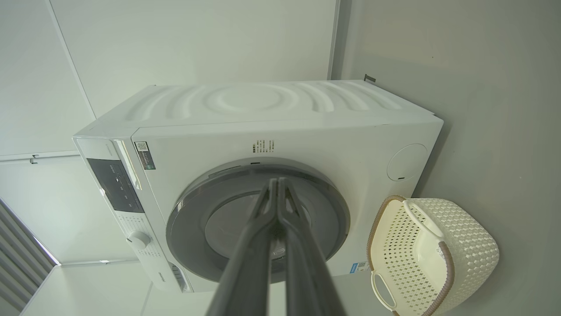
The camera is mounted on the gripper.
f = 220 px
what is distance of the spot at pixel (59, 211) to the camera
Answer:
46.0in
Along the viewing direction, how far away is the spot at pixel (101, 48)?
Answer:
33.4in
Depth-wise, how much farther is the spot at pixel (337, 58) than the spot at pixel (211, 149)?
Answer:
22.4in
Is the spot at pixel (153, 109) more than 10in from where the picture was taken? (Y/N)
Answer:
Y
Identify whichever of the spot at pixel (178, 31) and the spot at pixel (120, 305) lies farther from the camera.
Answer:
the spot at pixel (120, 305)
Estimate how far the spot at pixel (337, 58) lies from the spot at pixel (211, 149) in the physical scene.
Answer:
32.8in
